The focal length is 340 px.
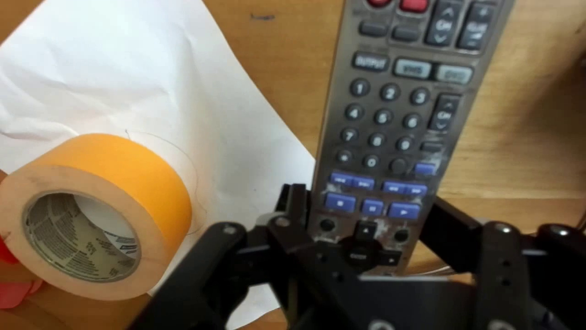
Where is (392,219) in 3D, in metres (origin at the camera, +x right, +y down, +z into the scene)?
(0.040, 0.022, 0.141)

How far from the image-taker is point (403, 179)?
13.2 centimetres

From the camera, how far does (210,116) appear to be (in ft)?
0.748

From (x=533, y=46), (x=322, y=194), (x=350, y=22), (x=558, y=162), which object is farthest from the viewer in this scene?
(x=558, y=162)

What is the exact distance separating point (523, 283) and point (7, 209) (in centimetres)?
28.0

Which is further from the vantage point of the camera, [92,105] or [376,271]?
[92,105]

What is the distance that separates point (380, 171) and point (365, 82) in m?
0.036

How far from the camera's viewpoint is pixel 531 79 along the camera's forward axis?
0.205 m

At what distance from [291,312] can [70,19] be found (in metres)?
0.214

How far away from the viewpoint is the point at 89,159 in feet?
0.673

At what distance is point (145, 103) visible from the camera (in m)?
0.228

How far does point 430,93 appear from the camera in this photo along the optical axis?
0.115 metres

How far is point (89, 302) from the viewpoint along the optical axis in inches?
12.76

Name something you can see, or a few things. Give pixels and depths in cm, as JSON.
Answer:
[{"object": "remote", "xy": [389, 115], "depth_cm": 12.1}]

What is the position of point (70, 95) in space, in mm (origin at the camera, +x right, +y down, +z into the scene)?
(-151, -48, 226)

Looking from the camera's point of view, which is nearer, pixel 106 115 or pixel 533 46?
pixel 533 46

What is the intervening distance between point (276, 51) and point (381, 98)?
4.29 inches

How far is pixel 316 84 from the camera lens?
0.707 ft
